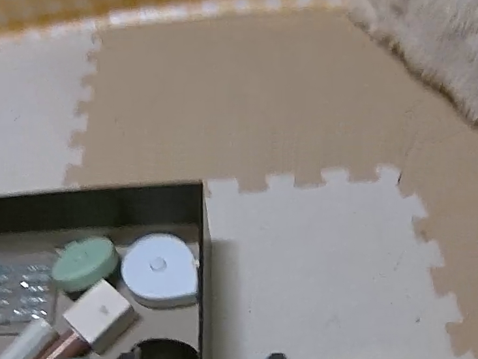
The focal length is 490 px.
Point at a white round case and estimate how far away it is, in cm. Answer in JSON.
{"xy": [161, 277], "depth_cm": 33.4}
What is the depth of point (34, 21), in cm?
55.6
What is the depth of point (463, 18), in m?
0.367
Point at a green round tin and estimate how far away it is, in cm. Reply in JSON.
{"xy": [85, 265], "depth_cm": 33.3}
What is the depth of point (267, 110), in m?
0.449
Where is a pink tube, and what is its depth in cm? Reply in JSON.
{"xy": [57, 352], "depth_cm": 30.6}
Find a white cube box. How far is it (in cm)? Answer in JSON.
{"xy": [97, 317], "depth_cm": 31.5}
